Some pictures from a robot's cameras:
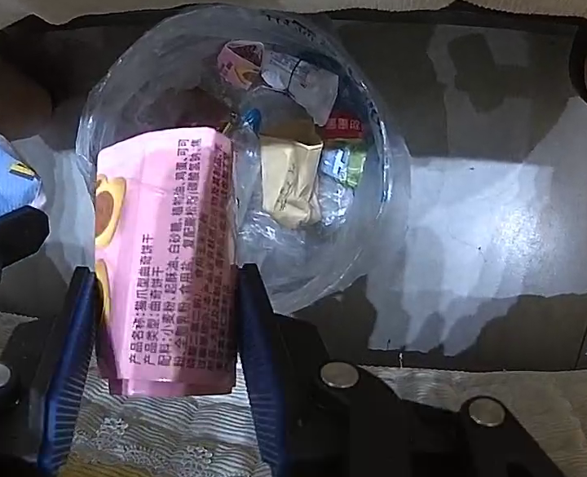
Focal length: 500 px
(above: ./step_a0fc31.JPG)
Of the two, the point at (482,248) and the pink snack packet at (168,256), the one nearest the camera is the pink snack packet at (168,256).
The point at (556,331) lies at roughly 505 millimetres from the camera.
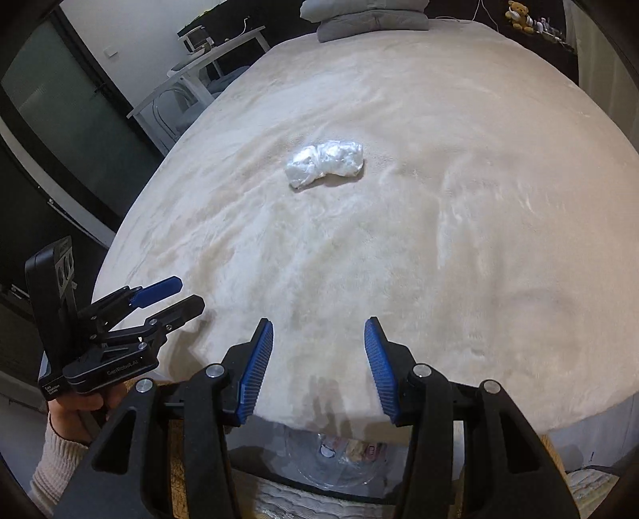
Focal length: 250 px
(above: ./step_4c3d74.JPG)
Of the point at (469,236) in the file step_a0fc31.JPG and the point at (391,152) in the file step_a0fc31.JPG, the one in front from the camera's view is the point at (391,152) in the file step_a0fc31.JPG.
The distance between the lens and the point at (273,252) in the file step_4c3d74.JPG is 288 millimetres.
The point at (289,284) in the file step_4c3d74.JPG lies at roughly 261 millimetres from the camera.
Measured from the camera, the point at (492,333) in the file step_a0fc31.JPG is 516 millimetres away.
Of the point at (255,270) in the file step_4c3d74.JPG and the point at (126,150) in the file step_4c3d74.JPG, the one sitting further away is the point at (126,150) in the file step_4c3d74.JPG.
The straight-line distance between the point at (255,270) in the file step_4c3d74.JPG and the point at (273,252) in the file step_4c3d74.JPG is 30 millimetres.
